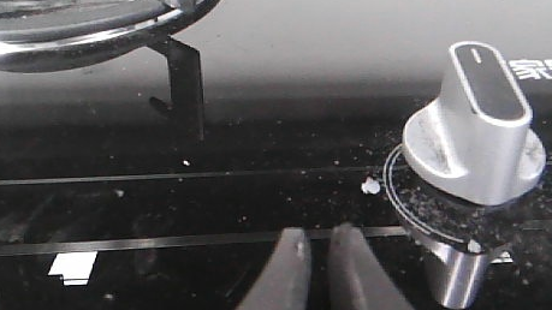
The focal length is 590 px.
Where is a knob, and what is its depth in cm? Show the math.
Position in the image: (476, 141)
Endpoints: (447, 194), (514, 79)
Apparent span = √((514 - 447)² + (194 - 79)²) = 133 px
True span ≈ 4.0 cm
Depth = focal length × true span / apparent span = 590 × 4.0 / 133 = 17.7 cm
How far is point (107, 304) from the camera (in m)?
0.15
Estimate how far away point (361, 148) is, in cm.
20.8
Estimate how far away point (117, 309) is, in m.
0.15
